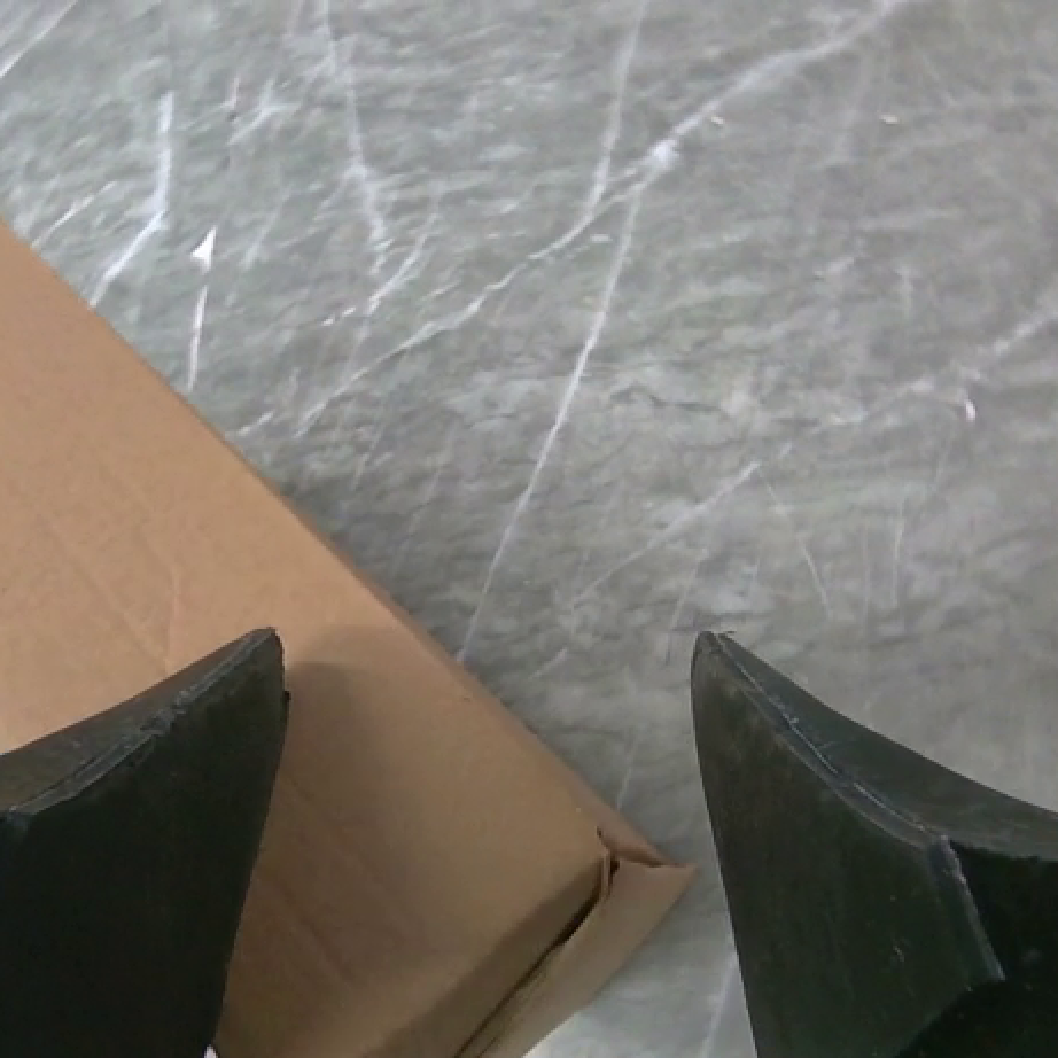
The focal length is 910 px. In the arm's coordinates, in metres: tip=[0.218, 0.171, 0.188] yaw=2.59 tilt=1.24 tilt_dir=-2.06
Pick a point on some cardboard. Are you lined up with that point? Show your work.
Cardboard: at (65, 533)
Going straight down, the gripper lands at: (609, 779)
Offset right in the image ≈ -0.082 m
Offset up in the image ≈ 0.028 m
Image right, in the arm's axes = (cos(yaw), sin(yaw)) = (cos(2.59), sin(2.59)) = (-0.852, 0.524)
Image up, in the arm's axes = (-sin(yaw), cos(yaw)) = (-0.524, -0.852)
Move = offset right × image right + offset up × image up = -0.082 × (-0.852, 0.524) + 0.028 × (-0.524, -0.852) = (0.055, -0.067) m
Target = tip + move = (0.218, 0.171) + (0.055, -0.067) = (0.273, 0.104) m
Distance to move = √(0.055² + (-0.067)²) = 0.087 m
Lined up (within 0.02 m)? 0.087 ≥ 0.02, so no
